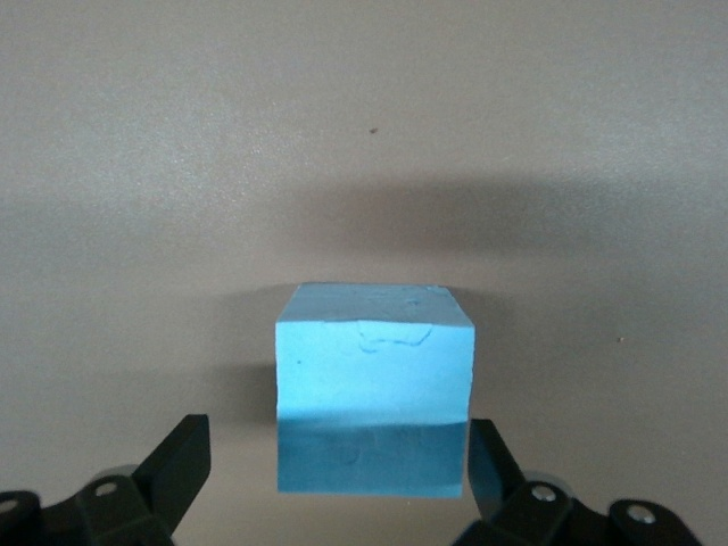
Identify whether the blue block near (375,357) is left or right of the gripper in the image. Looks like right.
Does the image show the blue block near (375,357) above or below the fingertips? The blue block near (375,357) appears above the fingertips in the image.
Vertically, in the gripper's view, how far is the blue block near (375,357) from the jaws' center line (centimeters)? I'd say 4.2 cm up.
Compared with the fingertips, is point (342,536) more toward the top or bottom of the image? Point (342,536) is closer to the bottom edge than the fingertips.
